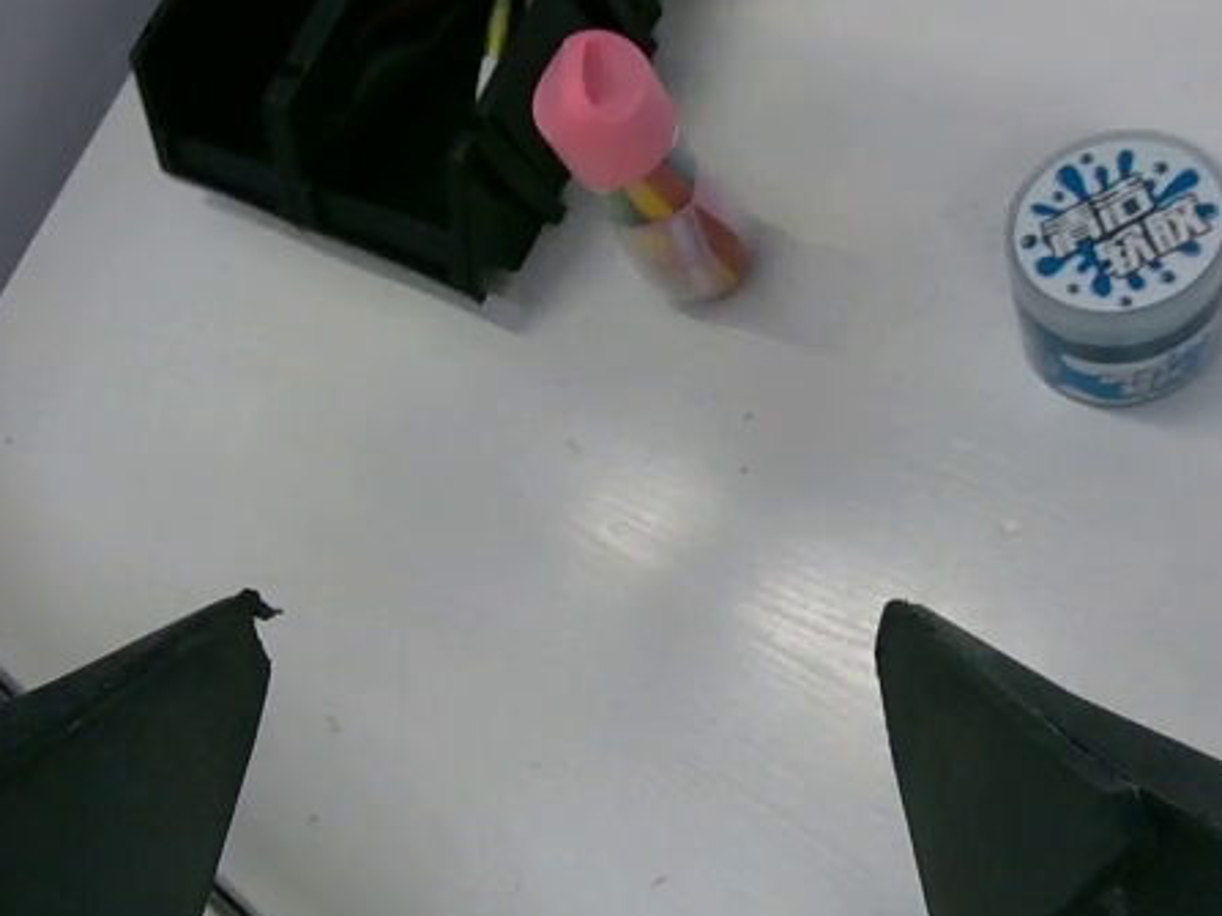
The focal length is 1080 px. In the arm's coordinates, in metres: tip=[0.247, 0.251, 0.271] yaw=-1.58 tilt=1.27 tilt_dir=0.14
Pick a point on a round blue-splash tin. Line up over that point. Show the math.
Round blue-splash tin: pixel (1122, 225)
Spot straight below the gripper: (919, 788)
Offset right in the picture ≈ 0.089 m
Offset up in the picture ≈ 0.153 m
Picture right, in the arm's axes = (cos(yaw), sin(yaw)) = (cos(-1.58), sin(-1.58)) = (-0.009, -1.000)
Picture up, in the arm's axes = (-sin(yaw), cos(yaw)) = (1.000, -0.009)
Move = offset right · picture right + offset up · picture up = 0.089 · (-0.009, -1.000) + 0.153 · (1.000, -0.009) = (0.152, -0.090) m
Goal = tip + move = (0.247, 0.251) + (0.152, -0.090) = (0.399, 0.161) m
Length of the move = √(0.152² + (-0.090)²) = 0.177 m
Lined up already (within 0.02 m)? 0.177 ≥ 0.02, so no
